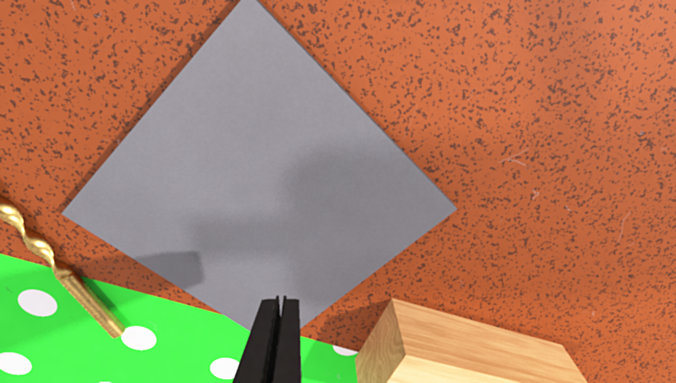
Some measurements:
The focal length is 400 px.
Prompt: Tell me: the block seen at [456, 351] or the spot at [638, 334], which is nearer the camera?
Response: The block seen at [456, 351].

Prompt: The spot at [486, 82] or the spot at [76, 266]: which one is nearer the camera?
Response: The spot at [486, 82].

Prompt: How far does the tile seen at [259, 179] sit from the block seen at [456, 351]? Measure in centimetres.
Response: 8.1 cm.

